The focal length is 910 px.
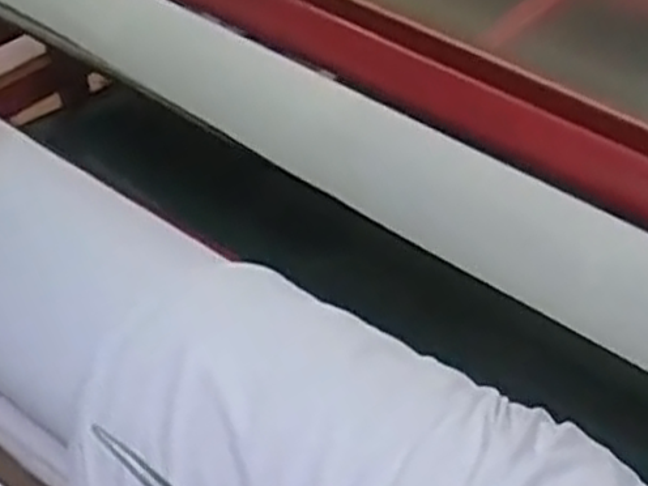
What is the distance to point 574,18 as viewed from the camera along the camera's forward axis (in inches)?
59.68

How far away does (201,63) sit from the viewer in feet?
4.47

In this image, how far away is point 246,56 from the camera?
132.8 cm

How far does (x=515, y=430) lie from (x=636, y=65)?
0.89m

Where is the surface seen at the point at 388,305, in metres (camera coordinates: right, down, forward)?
(0.117, 0.106, 1.541)

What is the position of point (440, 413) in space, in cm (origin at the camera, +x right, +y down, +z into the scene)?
(9.4, 13.4, 70.3)

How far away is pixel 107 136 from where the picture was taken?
2294 millimetres

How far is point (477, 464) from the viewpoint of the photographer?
651 mm

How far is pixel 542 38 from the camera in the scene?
1.57 m

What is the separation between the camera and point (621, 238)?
1.08 metres

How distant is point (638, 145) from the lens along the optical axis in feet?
3.76

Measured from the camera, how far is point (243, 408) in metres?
0.73

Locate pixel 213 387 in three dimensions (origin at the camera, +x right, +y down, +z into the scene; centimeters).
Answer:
(-8.4, 11.6, 74.1)
